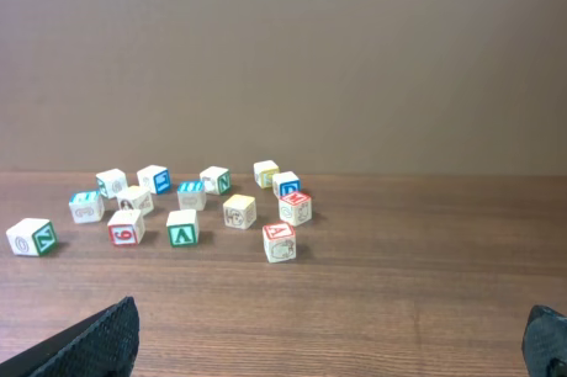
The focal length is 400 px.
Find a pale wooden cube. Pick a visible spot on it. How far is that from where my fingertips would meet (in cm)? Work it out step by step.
Where the fingertips would meet: at (330, 324), depth ~ 9.5 cm
Pale wooden cube: at (279, 232), depth ~ 43.2 cm
Ahead = object depth - fingertip depth = 43.2 - 9.5 = 33.7 cm
Right of the fingertips ~ -5.6 cm
Down from the fingertips ~ 2.4 cm
Distance = sqrt(ahead**2 + right**2 + down**2) = sqrt(33.7**2 + (-5.6)**2 + 2.4**2) = 34.2 cm
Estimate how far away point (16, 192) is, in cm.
58.5
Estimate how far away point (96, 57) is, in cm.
57.5
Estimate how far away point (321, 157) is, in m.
0.636
